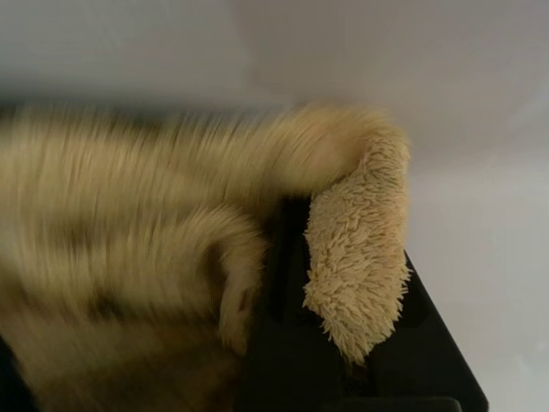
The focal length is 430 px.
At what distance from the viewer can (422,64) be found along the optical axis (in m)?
0.134

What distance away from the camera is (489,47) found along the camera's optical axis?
129 millimetres

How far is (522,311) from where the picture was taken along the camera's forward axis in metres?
0.151

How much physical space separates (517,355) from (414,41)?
11.7 centimetres

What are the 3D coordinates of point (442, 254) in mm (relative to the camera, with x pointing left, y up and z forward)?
(-61, -18, 152)

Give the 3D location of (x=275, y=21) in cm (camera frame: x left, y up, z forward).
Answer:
(-0.1, 4.9, 11.5)

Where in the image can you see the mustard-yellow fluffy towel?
(353,250)

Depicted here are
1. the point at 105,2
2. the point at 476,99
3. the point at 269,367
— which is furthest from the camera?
the point at 476,99

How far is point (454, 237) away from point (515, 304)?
34 mm

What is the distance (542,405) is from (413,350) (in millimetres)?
115

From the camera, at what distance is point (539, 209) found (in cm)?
14.9

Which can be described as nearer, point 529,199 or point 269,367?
point 269,367

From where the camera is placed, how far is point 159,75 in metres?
0.131

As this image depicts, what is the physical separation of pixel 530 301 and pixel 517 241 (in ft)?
0.075

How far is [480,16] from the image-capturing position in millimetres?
117

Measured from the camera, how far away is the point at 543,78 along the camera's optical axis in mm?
139

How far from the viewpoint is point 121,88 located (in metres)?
0.134

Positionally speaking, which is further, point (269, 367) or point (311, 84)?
point (311, 84)
